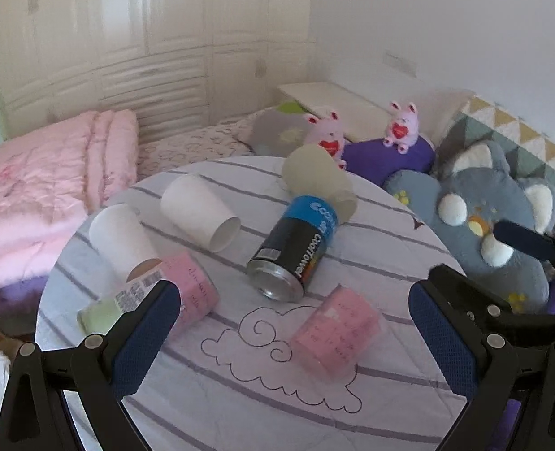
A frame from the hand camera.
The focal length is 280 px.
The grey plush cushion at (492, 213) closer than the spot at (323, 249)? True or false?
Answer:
false
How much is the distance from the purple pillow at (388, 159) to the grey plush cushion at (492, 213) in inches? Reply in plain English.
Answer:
14.2 inches or so.
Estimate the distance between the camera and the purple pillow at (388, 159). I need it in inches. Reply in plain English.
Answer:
The camera is 31.1 inches from the purple pillow at (388, 159).
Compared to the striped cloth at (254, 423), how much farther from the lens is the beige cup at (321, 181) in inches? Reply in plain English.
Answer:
By about 5.9 inches.
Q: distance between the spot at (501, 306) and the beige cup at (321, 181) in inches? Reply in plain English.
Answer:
About 10.6 inches.
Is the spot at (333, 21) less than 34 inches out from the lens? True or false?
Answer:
false
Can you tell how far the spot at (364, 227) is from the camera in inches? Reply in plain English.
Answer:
Estimated at 14.3 inches.
